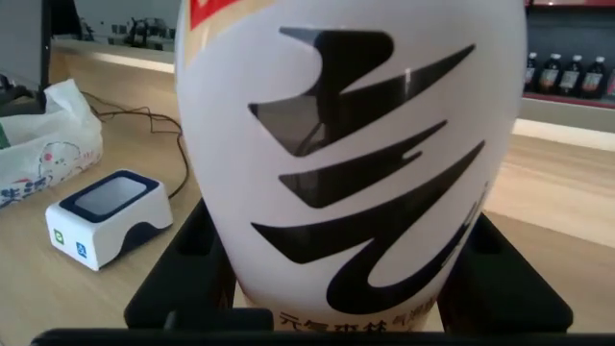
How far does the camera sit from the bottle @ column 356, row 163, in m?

0.055 metres.

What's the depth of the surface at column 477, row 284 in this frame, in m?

0.071 metres.

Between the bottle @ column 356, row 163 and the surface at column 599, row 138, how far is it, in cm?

37.7 centimetres.

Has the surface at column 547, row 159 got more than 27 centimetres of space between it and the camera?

Yes.

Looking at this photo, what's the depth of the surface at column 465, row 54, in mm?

49 millimetres.

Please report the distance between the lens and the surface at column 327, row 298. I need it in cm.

7.1 centimetres.

